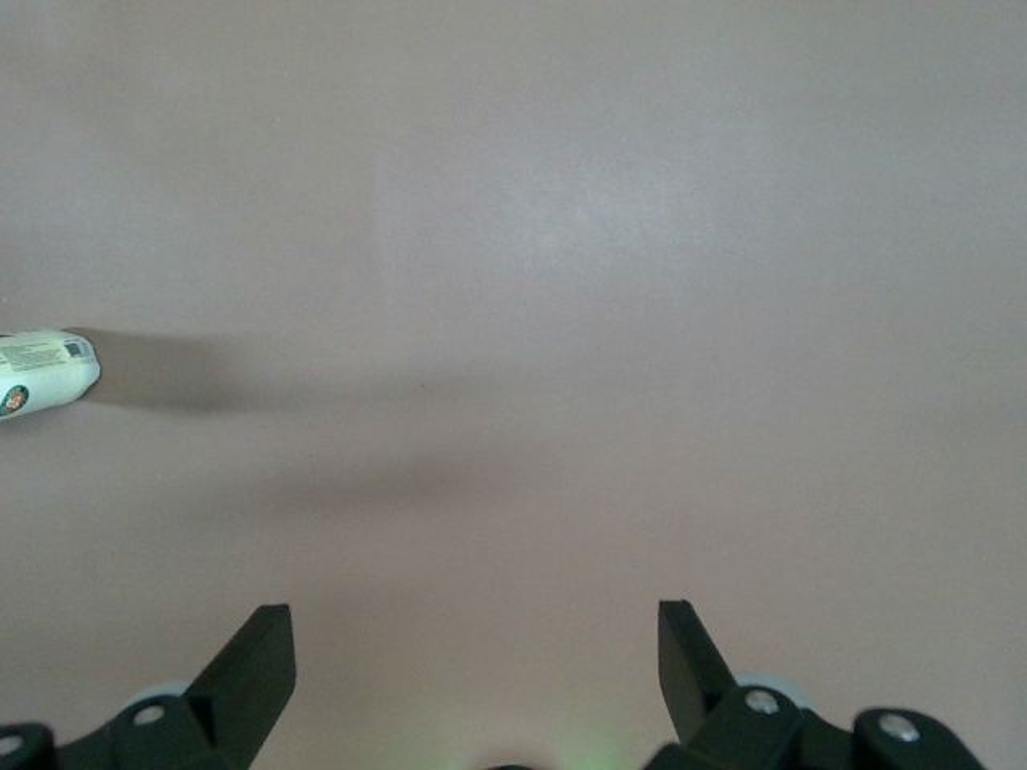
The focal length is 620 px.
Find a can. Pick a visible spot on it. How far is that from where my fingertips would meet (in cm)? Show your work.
Where the fingertips would meet: pixel (476, 613), depth ≈ 16.4 cm
Can: pixel (48, 364), depth ≈ 54.6 cm
Forward = object depth − fingertip depth = 54.6 − 16.4 = 38.2 cm
Right of the fingertips ≈ -40.5 cm
Down from the fingertips ≈ -8.0 cm
Straight-line distance = √(forward² + right² + down²) = √(38.2² + (-40.5)² + (-8.0)²) = 56.2 cm
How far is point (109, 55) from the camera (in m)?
0.573
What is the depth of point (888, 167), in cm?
60.9
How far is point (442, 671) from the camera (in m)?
0.686
